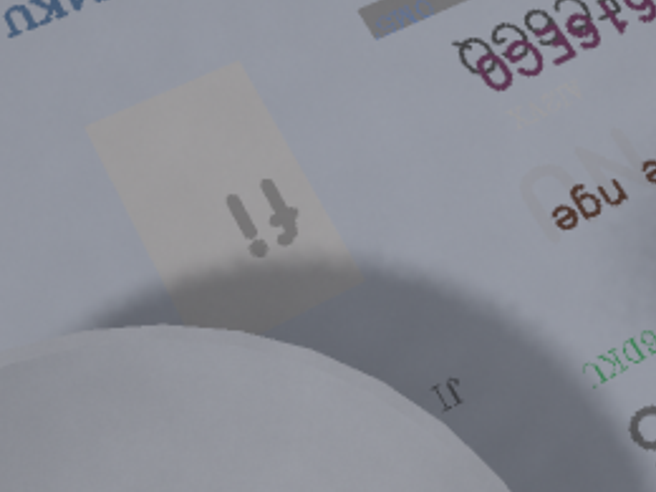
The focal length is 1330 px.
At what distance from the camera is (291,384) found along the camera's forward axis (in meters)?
0.27

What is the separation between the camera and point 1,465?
282 millimetres

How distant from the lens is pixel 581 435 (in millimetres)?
322

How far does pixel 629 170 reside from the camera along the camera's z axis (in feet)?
1.15
